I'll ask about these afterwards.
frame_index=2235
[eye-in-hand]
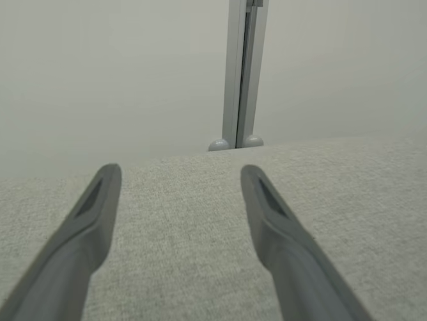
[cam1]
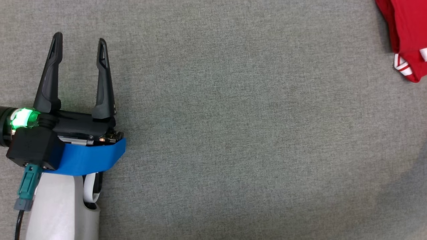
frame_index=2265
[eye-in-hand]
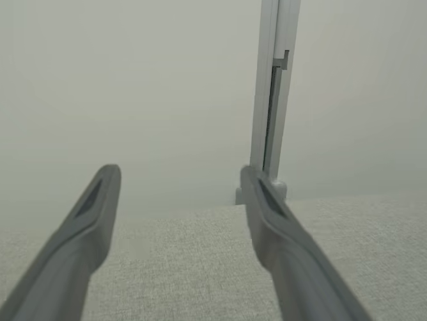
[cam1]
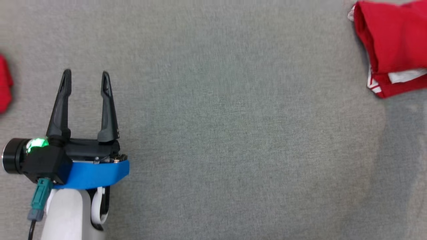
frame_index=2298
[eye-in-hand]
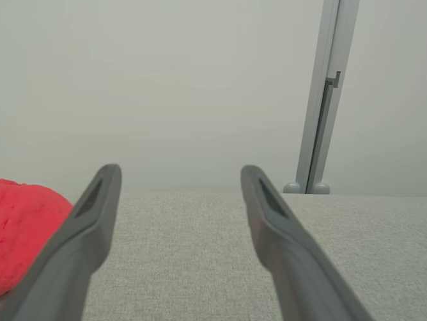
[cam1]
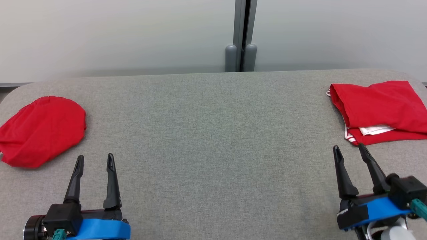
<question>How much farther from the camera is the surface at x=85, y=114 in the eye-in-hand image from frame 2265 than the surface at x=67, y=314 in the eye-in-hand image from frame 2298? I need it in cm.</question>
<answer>47.7</answer>
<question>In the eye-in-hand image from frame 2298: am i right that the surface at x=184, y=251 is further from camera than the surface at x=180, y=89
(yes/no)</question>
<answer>No.</answer>
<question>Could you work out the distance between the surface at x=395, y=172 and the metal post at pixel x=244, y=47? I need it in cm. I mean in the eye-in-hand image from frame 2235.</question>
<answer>38.0</answer>
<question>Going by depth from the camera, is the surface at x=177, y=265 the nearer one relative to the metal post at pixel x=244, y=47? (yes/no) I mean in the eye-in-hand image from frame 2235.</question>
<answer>Yes.</answer>
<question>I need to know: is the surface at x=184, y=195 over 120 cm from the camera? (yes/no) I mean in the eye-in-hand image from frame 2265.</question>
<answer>No.</answer>
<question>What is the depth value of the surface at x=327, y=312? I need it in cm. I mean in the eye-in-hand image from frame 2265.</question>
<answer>6.2</answer>
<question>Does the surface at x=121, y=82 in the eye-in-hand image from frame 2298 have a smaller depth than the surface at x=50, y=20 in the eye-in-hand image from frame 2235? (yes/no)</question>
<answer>No.</answer>
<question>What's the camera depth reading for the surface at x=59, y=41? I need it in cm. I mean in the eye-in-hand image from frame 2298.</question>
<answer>63.0</answer>
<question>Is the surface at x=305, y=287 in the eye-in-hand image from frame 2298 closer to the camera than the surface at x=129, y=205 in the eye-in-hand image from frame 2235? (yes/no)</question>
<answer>Yes.</answer>
